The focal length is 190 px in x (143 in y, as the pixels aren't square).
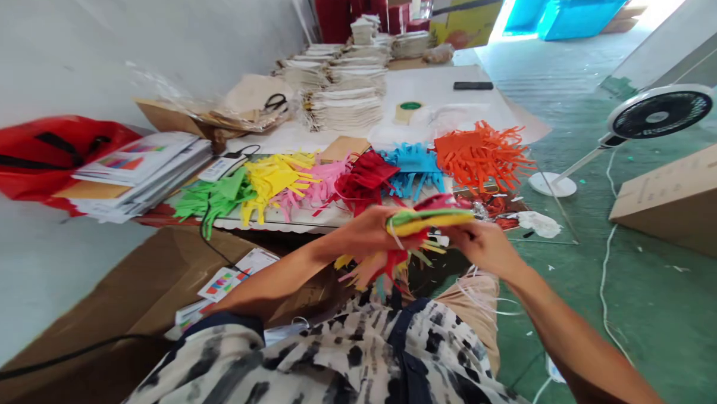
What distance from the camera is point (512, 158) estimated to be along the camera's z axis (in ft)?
1.587

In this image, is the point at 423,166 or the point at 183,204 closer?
the point at 423,166

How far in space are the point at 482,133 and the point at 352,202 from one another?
0.504m

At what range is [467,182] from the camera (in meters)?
0.451

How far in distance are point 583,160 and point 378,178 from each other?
154.2 cm

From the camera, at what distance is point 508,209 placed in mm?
1025

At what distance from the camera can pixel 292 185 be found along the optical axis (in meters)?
0.513

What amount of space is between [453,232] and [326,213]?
309mm

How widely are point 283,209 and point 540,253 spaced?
1510mm

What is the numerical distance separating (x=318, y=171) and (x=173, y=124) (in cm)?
55.0

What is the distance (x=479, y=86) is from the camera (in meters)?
0.780

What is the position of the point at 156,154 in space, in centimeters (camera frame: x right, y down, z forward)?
(-58.0, -18.0, 59.9)

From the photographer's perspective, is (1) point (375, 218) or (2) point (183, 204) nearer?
(1) point (375, 218)

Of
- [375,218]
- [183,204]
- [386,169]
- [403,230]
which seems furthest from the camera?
[183,204]

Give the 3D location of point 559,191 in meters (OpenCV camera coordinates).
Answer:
(1.453, -0.106, 1.227)

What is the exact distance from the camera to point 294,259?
0.815 ft

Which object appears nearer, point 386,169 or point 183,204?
point 386,169

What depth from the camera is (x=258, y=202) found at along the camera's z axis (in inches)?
20.36

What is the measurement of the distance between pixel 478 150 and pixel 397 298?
587mm

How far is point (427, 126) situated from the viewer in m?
0.578

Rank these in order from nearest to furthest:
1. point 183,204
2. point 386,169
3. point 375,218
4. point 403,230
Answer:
1. point 403,230
2. point 375,218
3. point 386,169
4. point 183,204

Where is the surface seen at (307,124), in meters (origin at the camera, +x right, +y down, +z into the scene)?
(-0.185, -0.375, 0.716)

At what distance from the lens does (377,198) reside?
46.1 centimetres
